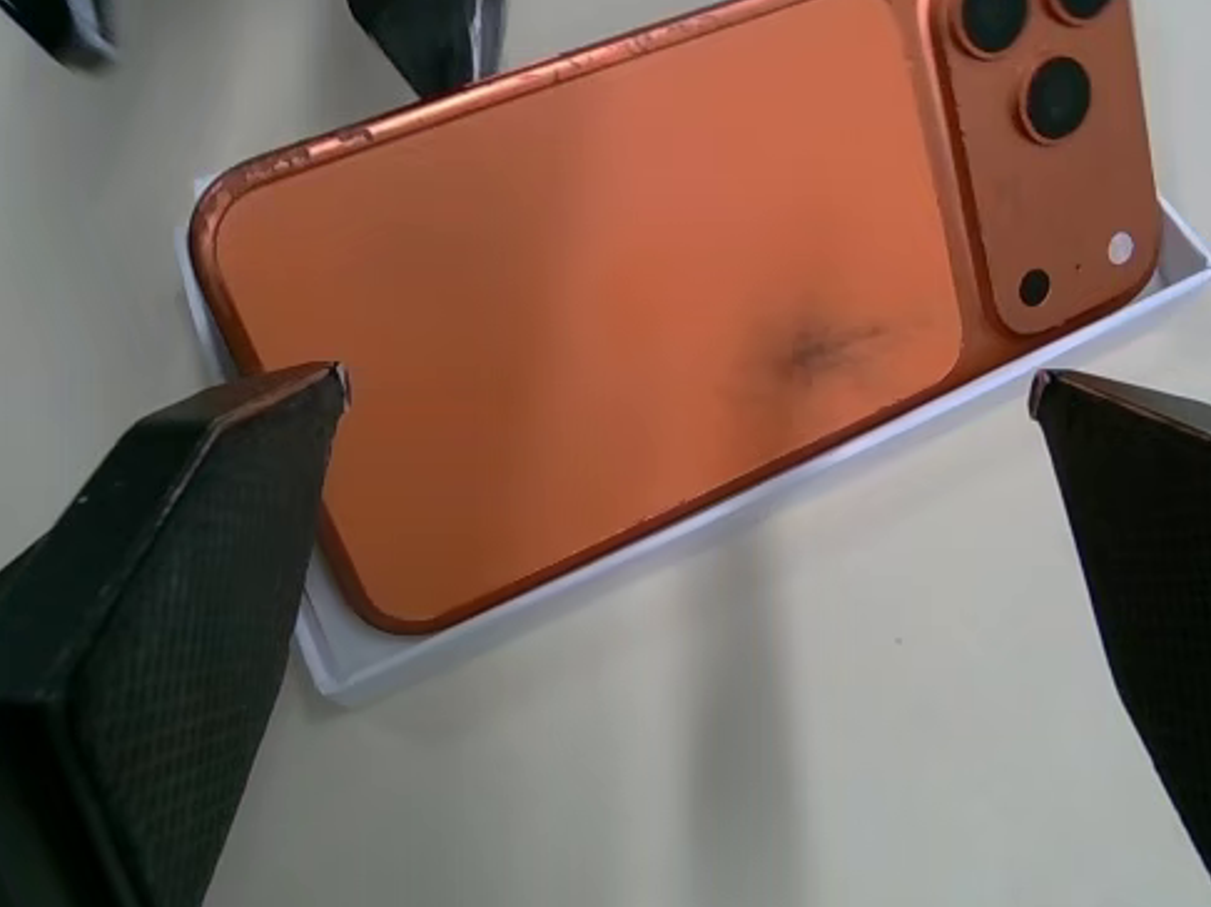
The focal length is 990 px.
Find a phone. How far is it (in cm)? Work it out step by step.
Location: (940, 163)
Endpoints: (633, 34), (779, 468)
Span in pixels = √((779 − 633)² + (468 − 34)²) = 458 px
Real span ≈ 8.1 cm
Depth = focal length × real span ÷ span in pixels = 990 × 8.1 ÷ 458 = 17.5 cm
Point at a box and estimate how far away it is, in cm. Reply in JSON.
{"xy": [360, 661], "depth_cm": 16.9}
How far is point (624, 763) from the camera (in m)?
0.16
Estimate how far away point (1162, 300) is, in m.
0.20
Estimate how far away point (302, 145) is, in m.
0.15
